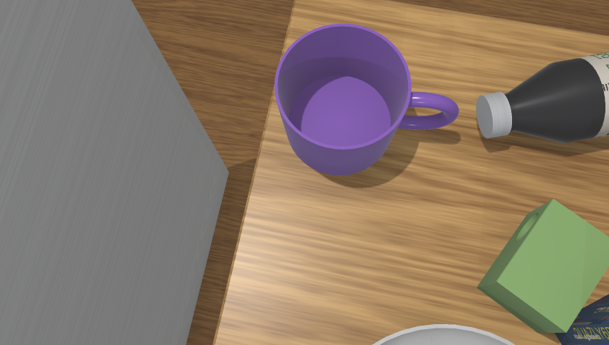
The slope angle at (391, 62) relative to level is 87 degrees.
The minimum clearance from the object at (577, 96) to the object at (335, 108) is 2.1 centimetres.
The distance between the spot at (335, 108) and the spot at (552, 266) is 18.1 centimetres.
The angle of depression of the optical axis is 74 degrees.
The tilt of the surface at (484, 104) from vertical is 1 degree.
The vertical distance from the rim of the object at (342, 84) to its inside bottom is 6.6 centimetres.
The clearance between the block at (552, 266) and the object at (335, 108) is 7.9 centimetres.
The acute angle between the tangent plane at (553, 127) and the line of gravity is 25 degrees.
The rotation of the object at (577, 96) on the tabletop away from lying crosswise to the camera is 10 degrees.
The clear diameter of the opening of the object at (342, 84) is 8.1 centimetres.
